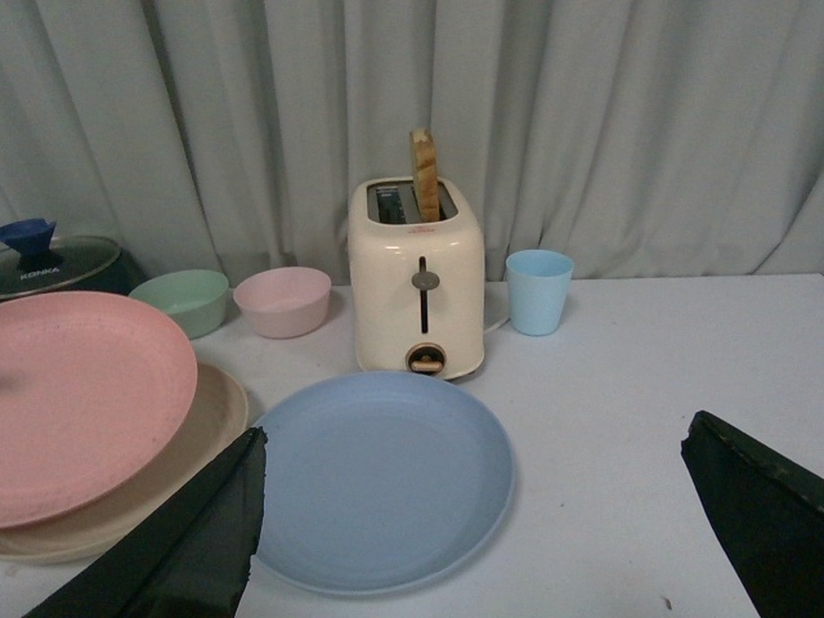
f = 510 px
how far do the fingers have to go forward to get to the beige plate near (86, 531)
Report lengths in centimeters. -> about 17.1 cm
remaining end effector advance to the blue plate near (390, 466)? Report lengths in centimeters. -> about 23.4 cm
For pointing straight at the beige plate near (86, 531), is the needed shift up or down in the camera frame? -> down
Could you tell me the side and height adjustment to line the gripper up with the blue plate near (390, 466)? Report lengths in centimeters. -> left by 2.7 cm; down by 25.7 cm
Align with the beige plate near (86, 531): left or right? -> left
